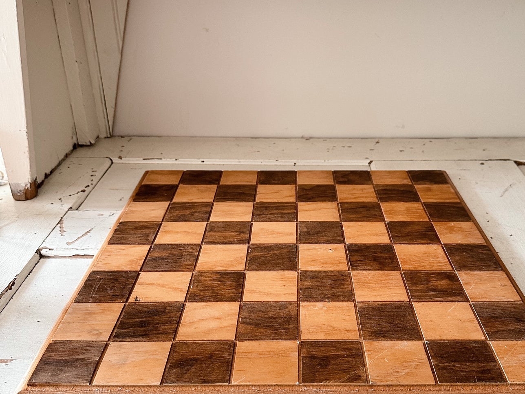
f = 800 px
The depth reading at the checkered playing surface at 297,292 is 78.3 centimeters.
